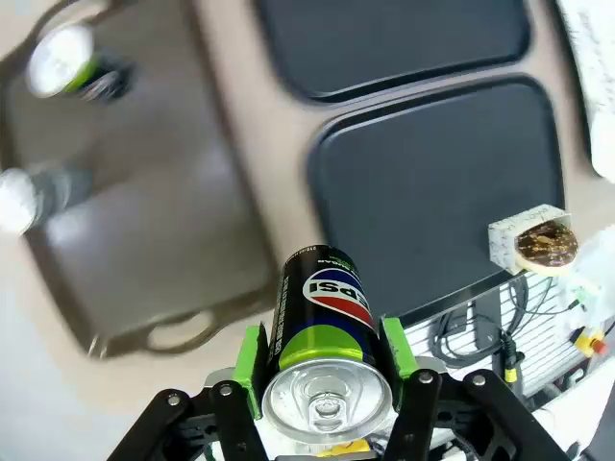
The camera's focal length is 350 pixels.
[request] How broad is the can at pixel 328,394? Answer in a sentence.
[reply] The breadth of the can at pixel 328,394 is about 1.7 in.
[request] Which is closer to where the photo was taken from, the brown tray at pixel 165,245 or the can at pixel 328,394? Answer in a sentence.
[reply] For the brown tray at pixel 165,245 versus the can at pixel 328,394, closer to the camera is the can.
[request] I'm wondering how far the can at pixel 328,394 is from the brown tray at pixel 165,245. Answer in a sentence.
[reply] The distance from the brown tray at pixel 165,245 to the can at pixel 328,394 is 11.9 in.
